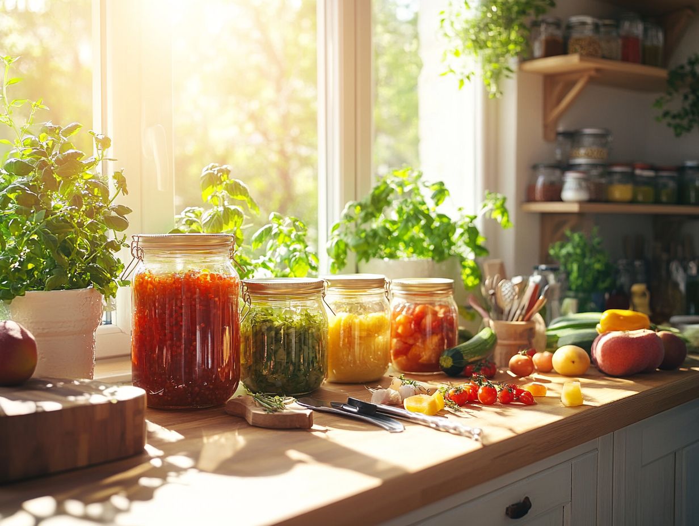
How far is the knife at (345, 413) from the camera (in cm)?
114.7
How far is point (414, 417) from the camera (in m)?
1.106
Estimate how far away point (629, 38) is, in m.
2.291
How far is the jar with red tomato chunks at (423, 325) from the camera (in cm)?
150.0
